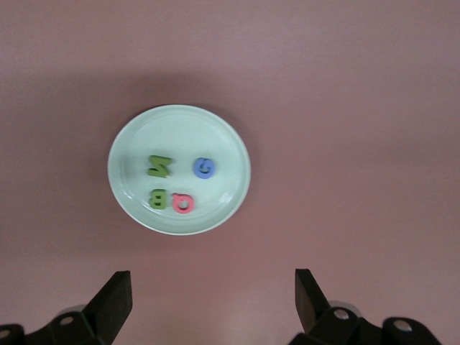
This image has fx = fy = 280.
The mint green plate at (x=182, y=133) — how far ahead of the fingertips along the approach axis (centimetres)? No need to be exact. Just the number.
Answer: 24
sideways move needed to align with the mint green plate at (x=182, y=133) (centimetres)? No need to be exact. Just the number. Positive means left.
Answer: 6
